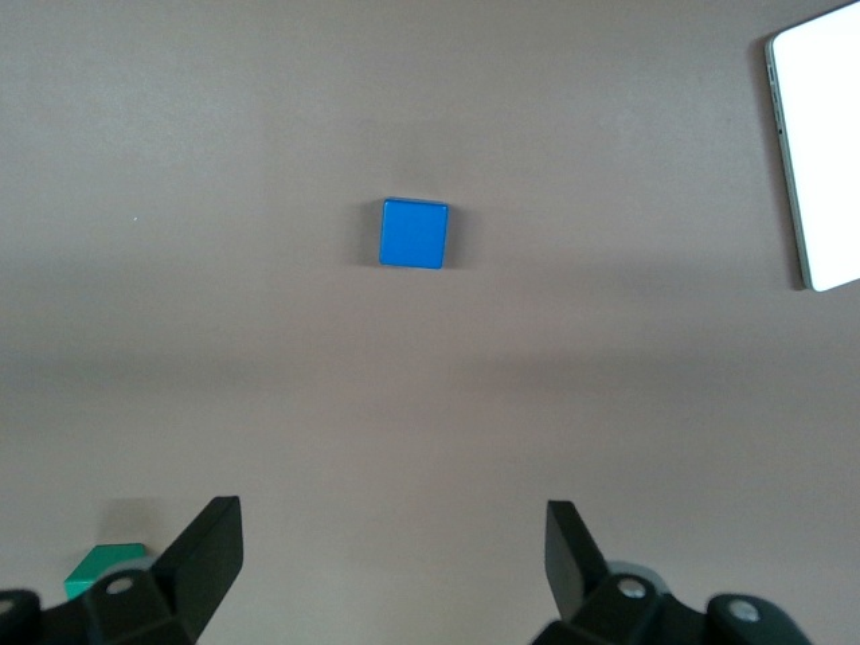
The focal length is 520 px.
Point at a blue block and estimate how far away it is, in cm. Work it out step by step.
Pixel: (413, 225)
Edge pixels: (409, 267), (416, 200)
Span in the image = √((416 − 409)² + (267 − 200)²) = 67 px
True span ≈ 5.1 cm
Depth = focal length × true span / span in the image = 520 × 5.1 / 67 = 39.6 cm
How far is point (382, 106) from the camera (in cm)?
41.8
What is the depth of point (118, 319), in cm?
45.8
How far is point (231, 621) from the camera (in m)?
0.555
